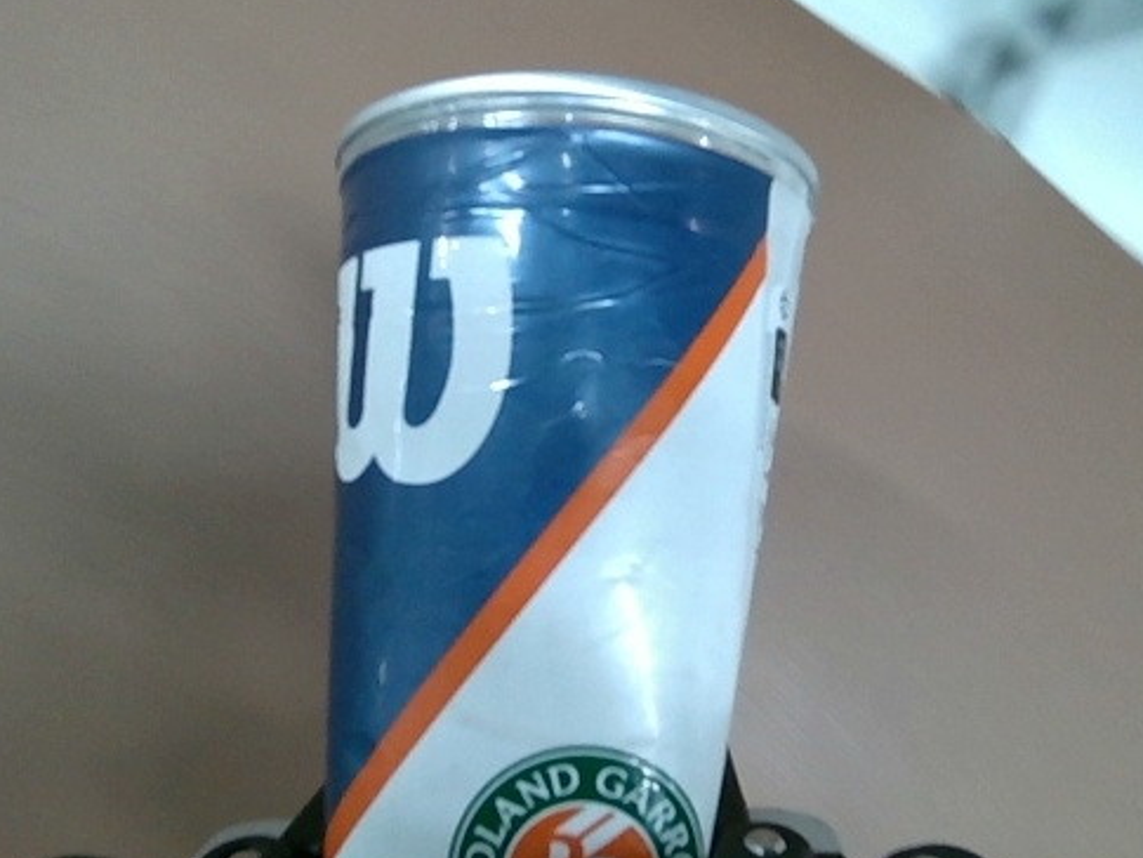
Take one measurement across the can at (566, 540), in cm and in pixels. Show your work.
Physical size: about 5.2 cm
Opposite edges: (338, 536), (755, 545)
Size in pixels = sqrt((755 - 338)^2 + (545 - 536)^2) = 417 px
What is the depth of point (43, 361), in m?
0.220
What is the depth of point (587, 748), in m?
0.106
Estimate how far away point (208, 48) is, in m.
0.236
